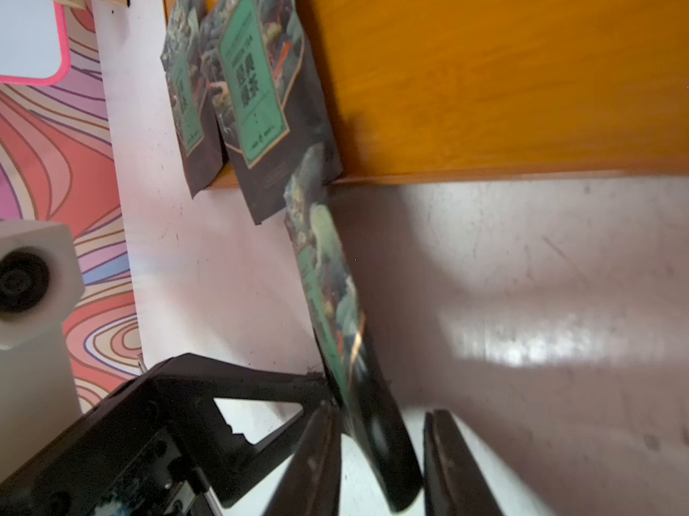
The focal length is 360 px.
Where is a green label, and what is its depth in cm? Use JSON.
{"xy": [261, 124], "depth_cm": 13.4}
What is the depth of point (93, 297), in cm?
57.8
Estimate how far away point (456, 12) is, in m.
0.075
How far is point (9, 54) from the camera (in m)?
0.309
